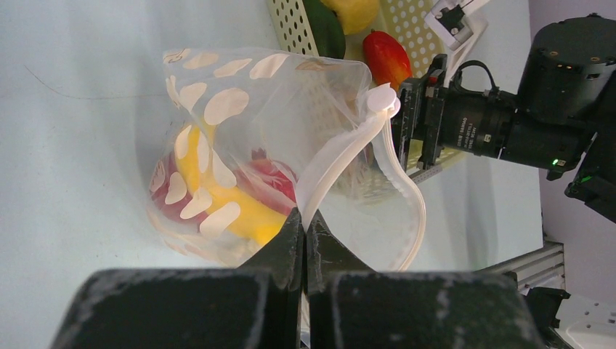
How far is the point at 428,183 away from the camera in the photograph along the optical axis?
0.530m

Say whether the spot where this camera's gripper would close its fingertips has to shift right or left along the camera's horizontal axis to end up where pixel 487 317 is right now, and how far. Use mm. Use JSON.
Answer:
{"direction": "right", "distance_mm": 19}

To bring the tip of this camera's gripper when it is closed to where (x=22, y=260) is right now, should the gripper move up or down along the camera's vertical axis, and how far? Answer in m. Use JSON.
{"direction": "down", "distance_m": 0.058}

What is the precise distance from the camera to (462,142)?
293mm

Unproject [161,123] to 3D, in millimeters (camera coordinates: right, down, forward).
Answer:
(-160, -56, 335)

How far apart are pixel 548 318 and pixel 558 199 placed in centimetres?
38.8

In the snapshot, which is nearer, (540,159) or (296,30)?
(540,159)

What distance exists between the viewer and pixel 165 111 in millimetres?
337

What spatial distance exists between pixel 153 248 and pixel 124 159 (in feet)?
0.318

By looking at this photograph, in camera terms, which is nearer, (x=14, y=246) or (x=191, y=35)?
(x=14, y=246)

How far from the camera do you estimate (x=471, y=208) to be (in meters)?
0.582

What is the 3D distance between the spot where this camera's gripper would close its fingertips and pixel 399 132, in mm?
178

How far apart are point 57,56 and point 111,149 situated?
0.097 metres

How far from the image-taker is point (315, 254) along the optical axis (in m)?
0.089

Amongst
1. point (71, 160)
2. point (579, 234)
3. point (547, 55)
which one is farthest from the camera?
point (579, 234)

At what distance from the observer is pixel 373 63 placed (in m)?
0.441

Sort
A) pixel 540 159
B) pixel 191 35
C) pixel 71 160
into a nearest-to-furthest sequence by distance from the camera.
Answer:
pixel 540 159 → pixel 71 160 → pixel 191 35

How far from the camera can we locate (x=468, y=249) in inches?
22.66

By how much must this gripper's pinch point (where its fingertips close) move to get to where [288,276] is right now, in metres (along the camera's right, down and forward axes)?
(-0.004, 0.005, -0.077)

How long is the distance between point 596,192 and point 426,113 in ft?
0.467

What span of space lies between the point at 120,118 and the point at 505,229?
2.272ft

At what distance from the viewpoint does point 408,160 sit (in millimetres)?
338

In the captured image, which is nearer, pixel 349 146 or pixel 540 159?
pixel 349 146

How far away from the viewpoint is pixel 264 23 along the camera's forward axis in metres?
0.392

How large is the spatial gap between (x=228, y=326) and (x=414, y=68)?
18.57 inches

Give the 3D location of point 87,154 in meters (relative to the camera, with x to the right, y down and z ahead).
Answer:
(-0.218, -0.020, 0.303)

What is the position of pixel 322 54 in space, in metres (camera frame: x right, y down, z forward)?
(0.014, -0.144, 0.372)
